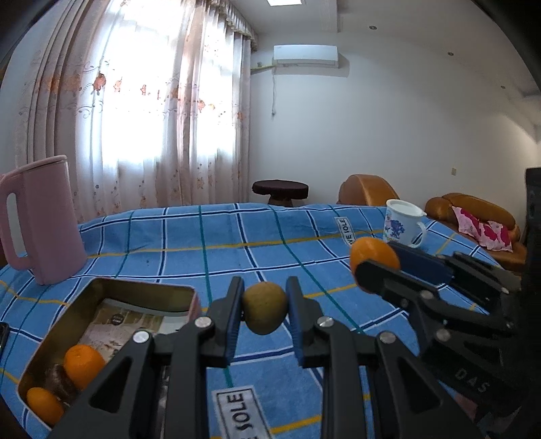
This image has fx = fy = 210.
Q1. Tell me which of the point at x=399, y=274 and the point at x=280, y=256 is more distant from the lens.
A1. The point at x=280, y=256

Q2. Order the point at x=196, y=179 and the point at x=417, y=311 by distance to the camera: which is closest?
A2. The point at x=417, y=311

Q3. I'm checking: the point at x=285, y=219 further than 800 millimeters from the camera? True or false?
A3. False

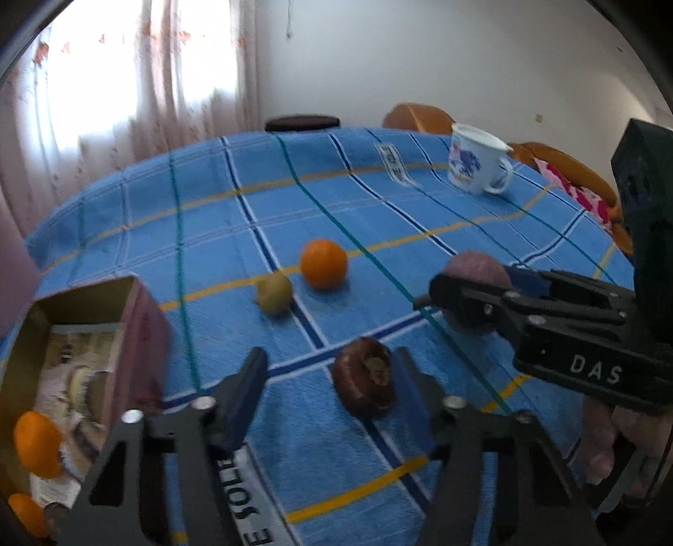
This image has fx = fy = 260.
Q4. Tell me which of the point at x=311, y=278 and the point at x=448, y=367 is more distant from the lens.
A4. The point at x=311, y=278

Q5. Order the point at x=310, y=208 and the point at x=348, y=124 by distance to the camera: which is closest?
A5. The point at x=310, y=208

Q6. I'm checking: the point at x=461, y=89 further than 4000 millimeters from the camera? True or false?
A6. False

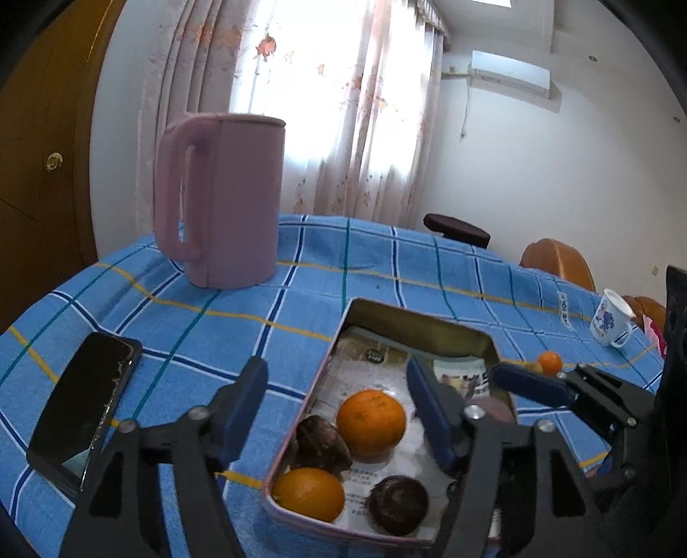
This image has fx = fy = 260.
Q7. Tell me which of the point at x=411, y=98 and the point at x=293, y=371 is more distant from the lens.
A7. The point at x=411, y=98

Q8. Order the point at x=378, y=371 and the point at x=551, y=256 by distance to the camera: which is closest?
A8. The point at x=378, y=371

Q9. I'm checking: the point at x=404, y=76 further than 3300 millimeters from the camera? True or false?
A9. False

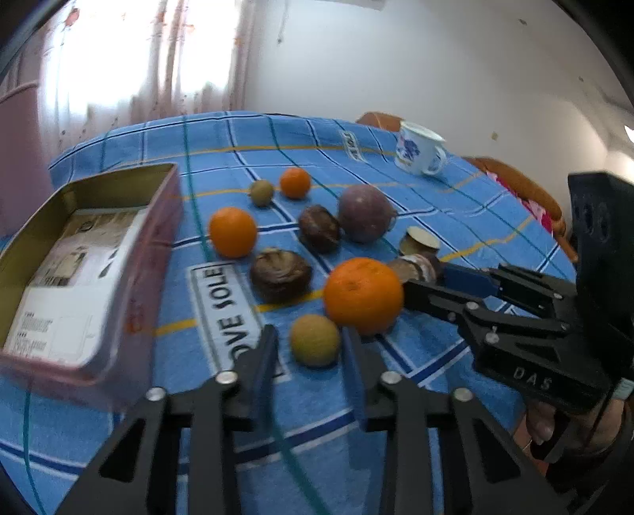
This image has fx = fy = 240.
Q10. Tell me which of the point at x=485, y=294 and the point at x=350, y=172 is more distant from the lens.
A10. The point at x=350, y=172

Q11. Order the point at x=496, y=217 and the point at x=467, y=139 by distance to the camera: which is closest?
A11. The point at x=496, y=217

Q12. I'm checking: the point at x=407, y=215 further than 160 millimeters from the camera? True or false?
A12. True

